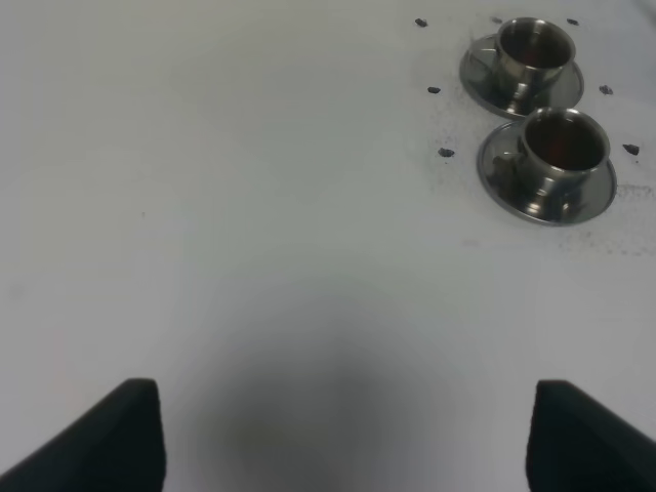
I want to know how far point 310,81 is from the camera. around 47 cm
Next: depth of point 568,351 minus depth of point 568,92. around -11 cm
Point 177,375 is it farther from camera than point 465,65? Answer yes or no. no
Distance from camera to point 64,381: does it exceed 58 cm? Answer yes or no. no
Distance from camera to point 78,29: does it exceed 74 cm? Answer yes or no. no
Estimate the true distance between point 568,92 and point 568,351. around 21 cm
